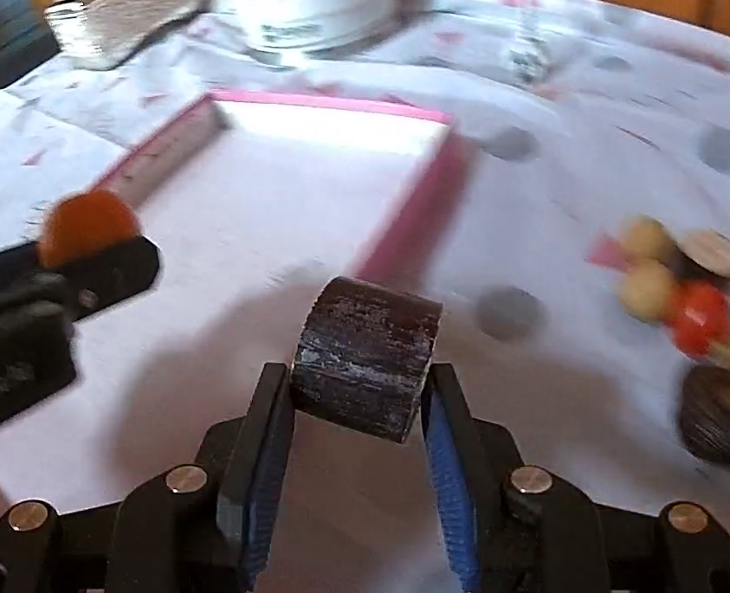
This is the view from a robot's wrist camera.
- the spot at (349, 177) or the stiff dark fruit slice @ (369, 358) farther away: the spot at (349, 177)
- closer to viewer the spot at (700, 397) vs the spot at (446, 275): the spot at (700, 397)
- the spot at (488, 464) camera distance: 8.6 centimetres
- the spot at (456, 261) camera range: 24.3 centimetres
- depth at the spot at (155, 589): 5.8 centimetres
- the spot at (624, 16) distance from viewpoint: 34.5 centimetres
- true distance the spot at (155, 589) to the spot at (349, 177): 26.0 centimetres
